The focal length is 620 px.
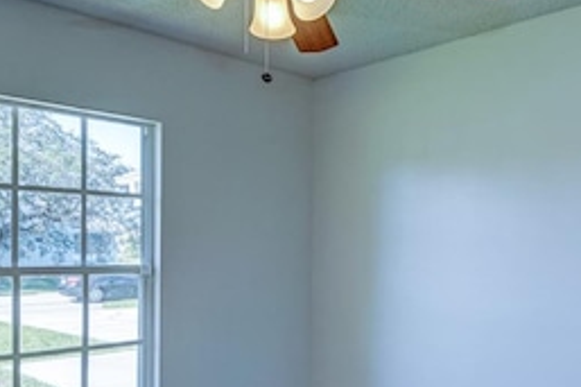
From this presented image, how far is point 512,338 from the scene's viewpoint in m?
2.75

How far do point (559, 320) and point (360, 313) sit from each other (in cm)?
126

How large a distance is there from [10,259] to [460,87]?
2.23m

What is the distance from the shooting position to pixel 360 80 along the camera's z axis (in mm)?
3694

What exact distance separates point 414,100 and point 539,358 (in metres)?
1.51

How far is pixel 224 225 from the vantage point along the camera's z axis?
3535 mm

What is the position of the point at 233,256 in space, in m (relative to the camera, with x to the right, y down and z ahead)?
(-0.29, 0.37, 3.56)

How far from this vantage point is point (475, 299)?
2.93 meters

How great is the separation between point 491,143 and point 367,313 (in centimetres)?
122

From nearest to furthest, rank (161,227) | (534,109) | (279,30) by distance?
(279,30), (534,109), (161,227)

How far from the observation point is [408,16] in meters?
2.86

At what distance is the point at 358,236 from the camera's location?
362 centimetres

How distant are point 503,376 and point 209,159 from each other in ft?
6.26

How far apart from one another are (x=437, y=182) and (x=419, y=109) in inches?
16.5

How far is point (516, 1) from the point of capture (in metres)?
2.61

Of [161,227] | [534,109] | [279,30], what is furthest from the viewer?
[161,227]

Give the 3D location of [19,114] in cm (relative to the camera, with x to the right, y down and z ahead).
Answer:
(-115, -33, 298)

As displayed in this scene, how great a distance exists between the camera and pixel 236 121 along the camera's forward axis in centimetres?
362

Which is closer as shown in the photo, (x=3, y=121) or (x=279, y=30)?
(x=279, y=30)

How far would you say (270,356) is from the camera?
3658 millimetres

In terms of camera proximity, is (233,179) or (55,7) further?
(233,179)

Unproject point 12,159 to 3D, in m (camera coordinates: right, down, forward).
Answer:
(-1.17, -0.13, 2.94)

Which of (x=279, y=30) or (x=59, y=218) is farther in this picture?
(x=59, y=218)
